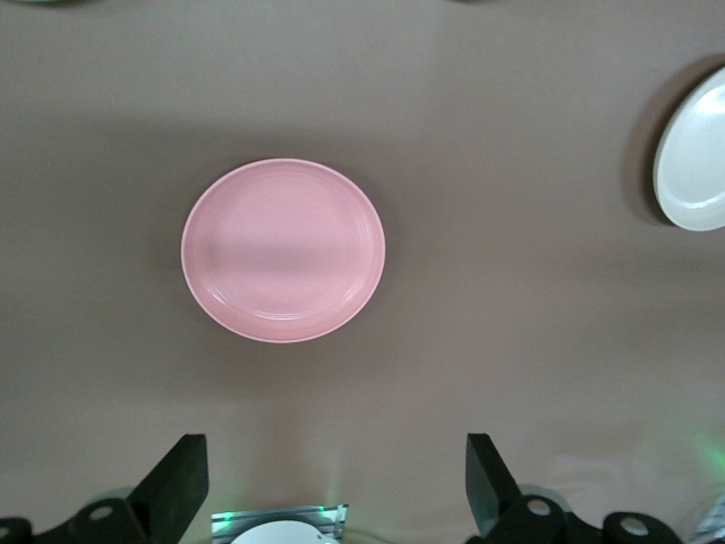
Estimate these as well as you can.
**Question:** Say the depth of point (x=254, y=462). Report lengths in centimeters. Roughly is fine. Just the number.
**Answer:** 58

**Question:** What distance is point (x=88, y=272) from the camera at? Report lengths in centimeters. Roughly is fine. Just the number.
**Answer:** 42

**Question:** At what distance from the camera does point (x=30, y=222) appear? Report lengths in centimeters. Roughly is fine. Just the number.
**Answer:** 39

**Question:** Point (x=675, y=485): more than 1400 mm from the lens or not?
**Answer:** No

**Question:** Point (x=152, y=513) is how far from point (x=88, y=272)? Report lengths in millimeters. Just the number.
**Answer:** 379

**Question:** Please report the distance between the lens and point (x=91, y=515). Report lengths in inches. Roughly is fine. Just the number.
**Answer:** 4

